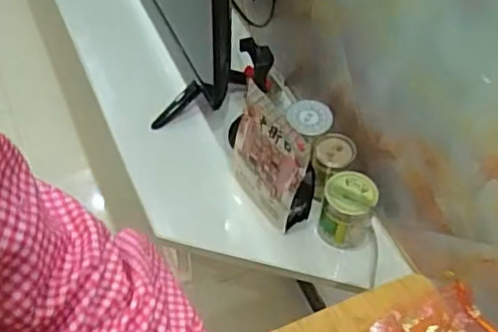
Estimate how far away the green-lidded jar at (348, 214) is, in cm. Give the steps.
Endpoints: (348, 170), (348, 249)
Physical size ≈ 12.7 cm
Size in the image = 249 - 170 = 79 px
Focal length ≈ 610 px
Distance from the camera = focal length * physical size / size in the image = 610 * 12.7 / 79 = 98.1 cm
